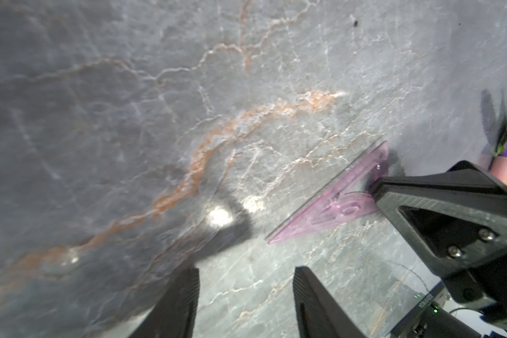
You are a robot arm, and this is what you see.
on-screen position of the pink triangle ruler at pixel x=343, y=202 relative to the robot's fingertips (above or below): above
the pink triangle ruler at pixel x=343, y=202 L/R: right
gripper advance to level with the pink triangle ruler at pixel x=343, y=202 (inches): 2
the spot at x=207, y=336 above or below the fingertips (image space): below
